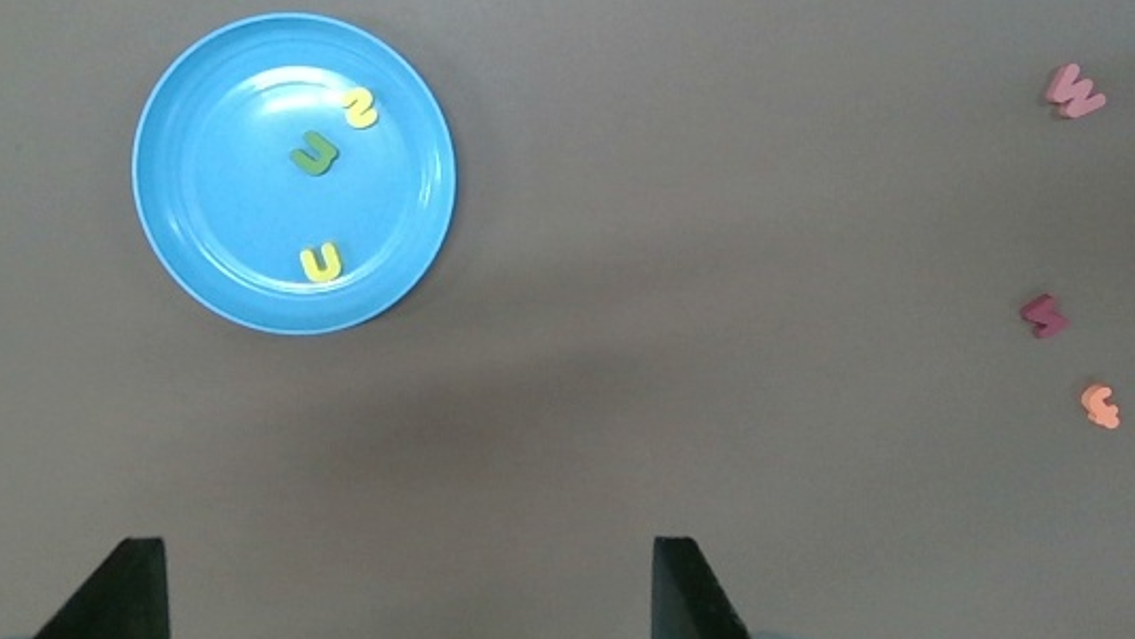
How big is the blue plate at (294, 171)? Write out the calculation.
Physical size ~ 19.7 cm
Edge pixels: (133, 173), (454, 173)
Apparent size = 454 - 133 = 321 px
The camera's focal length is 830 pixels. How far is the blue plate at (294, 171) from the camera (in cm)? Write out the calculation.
Distance = focal length * physical size / apparent size = 830 * 19.7 / 321 = 50.9 cm
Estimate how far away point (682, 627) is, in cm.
12.9
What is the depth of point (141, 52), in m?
0.515
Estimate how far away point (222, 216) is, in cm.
52.4
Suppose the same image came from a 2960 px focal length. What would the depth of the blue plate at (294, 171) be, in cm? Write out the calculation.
Distance = focal length * physical size / apparent size = 2960 * 19.7 / 321 = 181.7 cm
